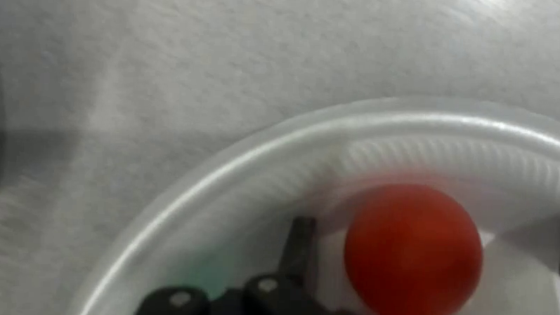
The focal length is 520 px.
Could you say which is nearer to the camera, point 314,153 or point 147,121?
point 314,153

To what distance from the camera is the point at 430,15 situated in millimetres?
158

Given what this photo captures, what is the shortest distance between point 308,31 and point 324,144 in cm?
4.0

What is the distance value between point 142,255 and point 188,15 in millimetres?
72

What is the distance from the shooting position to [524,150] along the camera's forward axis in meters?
0.14

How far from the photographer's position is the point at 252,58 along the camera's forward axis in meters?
0.16

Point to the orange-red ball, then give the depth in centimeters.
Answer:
[413,254], 14.4 centimeters

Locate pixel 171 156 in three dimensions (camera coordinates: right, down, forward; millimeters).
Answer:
(-33, 0, 166)

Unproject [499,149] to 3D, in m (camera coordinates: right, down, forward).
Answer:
(0.064, -0.002, 0.144)

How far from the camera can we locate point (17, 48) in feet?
0.53

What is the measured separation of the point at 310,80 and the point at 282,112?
13 mm

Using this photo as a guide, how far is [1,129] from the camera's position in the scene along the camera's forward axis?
0.17 m

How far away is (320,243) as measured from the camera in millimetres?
161

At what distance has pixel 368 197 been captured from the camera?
0.15 metres

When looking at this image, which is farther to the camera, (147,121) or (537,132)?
(147,121)

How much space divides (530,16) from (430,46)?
0.03 meters

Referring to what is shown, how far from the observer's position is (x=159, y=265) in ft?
0.48
